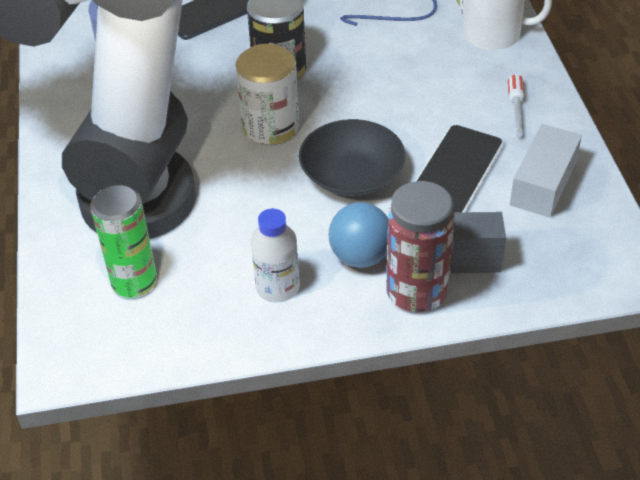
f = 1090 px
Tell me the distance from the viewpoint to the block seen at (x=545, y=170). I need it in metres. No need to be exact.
1.3
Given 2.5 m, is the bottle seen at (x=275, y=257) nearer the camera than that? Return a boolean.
True
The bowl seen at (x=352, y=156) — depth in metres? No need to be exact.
1.4
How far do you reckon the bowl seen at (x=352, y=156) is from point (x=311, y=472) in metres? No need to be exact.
0.9
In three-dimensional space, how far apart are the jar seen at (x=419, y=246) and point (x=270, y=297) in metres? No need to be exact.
0.2
